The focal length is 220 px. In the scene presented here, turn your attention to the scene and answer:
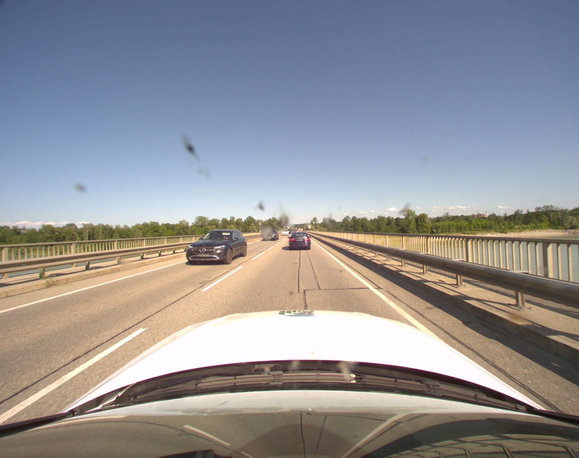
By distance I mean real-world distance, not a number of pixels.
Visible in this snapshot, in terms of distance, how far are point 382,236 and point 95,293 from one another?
40.3 ft

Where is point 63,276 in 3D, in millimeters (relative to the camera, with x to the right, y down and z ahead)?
(-7103, 1474, 6703)

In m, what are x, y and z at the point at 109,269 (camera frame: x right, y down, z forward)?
(-6.76, 1.50, 7.96)

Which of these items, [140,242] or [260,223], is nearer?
[140,242]

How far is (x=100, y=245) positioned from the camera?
9.50 metres

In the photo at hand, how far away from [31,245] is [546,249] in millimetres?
13696

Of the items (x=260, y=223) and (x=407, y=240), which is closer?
(x=407, y=240)

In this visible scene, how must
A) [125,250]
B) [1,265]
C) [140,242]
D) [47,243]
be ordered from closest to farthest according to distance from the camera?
1. [1,265]
2. [47,243]
3. [125,250]
4. [140,242]

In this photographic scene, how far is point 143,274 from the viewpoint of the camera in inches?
307

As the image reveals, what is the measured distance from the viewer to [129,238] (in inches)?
435

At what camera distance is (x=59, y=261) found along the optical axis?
259 inches

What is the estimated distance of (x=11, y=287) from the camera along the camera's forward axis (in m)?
5.32

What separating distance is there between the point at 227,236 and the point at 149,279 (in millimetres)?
6219

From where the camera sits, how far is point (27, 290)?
553cm

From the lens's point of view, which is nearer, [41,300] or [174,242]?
[41,300]

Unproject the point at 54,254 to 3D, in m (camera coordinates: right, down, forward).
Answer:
(-8.45, 0.93, 7.65)

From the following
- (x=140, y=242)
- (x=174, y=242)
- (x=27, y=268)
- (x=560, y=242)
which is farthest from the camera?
(x=174, y=242)

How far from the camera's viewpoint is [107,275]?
7.53m

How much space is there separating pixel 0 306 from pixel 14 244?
342 centimetres

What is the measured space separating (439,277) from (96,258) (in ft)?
36.3

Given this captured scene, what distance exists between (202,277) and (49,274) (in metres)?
4.00

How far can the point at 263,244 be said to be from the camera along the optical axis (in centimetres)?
2338

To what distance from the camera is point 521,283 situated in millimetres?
3218
